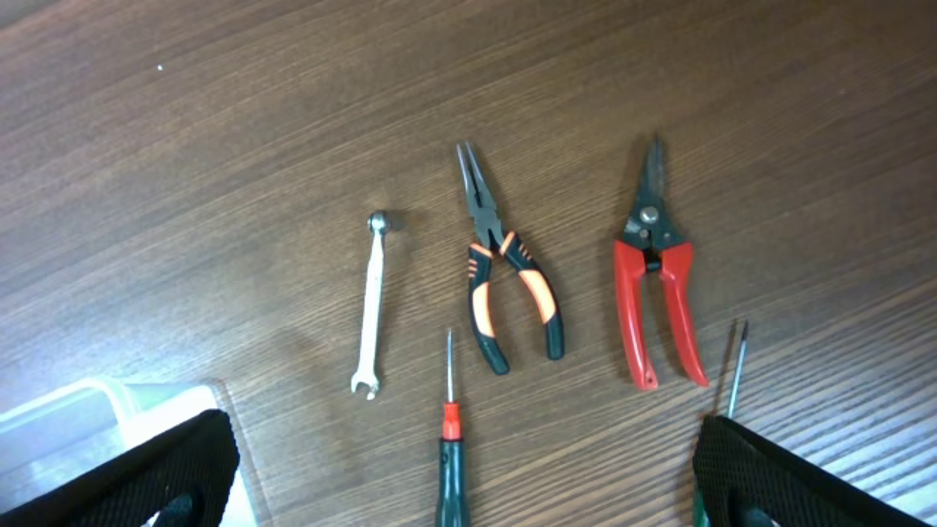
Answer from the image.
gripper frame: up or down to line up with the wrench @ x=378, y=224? Down
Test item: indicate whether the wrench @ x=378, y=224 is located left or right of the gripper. Left
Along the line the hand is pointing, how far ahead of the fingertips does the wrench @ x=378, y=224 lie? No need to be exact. Approx. 228mm
